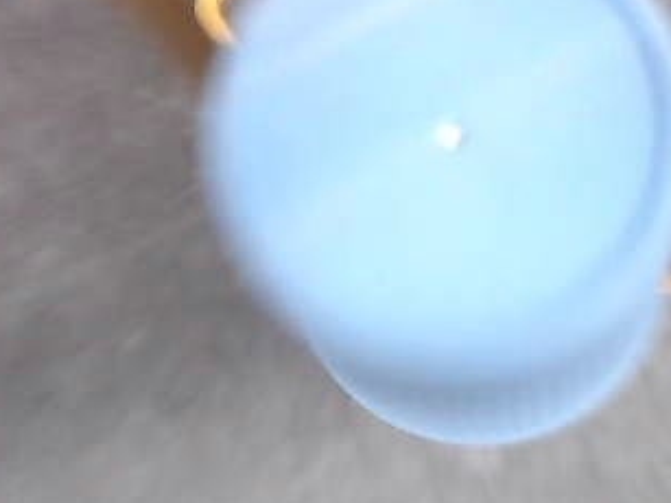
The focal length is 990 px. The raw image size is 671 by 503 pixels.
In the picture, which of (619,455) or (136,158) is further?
(136,158)

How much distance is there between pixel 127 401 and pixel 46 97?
84 mm

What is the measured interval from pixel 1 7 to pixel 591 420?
19.3cm

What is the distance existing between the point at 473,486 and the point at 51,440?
111 millimetres

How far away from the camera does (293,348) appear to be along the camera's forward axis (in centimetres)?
26.8

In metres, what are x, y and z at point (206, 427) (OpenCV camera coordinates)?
(-0.034, 0.047, 0.268)

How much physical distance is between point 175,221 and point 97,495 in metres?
0.075

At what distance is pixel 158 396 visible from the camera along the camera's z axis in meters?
0.271

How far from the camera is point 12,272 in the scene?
0.279 m

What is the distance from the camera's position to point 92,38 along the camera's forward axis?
0.936 ft

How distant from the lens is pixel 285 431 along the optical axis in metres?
0.266

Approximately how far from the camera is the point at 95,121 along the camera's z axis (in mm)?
282

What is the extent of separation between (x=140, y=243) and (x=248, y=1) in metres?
0.071

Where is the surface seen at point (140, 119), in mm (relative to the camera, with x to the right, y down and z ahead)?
(-51, -35, 281)

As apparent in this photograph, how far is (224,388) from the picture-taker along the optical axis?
26.9 cm

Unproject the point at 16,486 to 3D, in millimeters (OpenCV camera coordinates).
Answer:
(-82, 61, 271)

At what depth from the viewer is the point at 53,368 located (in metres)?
0.274

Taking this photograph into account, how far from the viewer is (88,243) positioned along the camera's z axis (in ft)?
0.912

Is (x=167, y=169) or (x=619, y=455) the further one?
(x=167, y=169)
